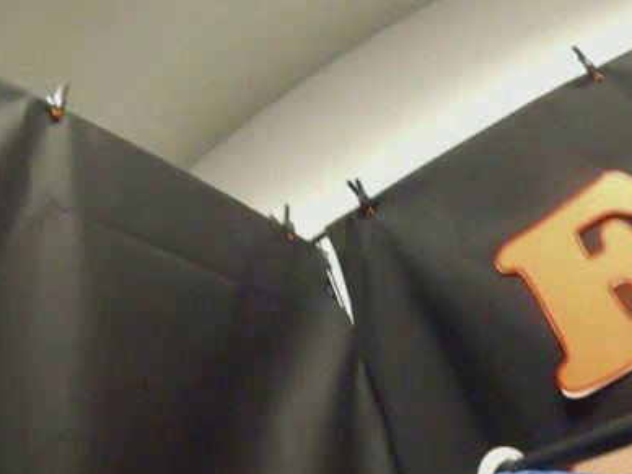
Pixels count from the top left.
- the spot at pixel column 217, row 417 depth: 63 centimeters
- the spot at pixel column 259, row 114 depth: 230 centimeters
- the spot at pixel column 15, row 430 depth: 41 centimeters
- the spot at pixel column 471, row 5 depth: 183 centimeters
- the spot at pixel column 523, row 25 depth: 161 centimeters
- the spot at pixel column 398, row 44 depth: 199 centimeters
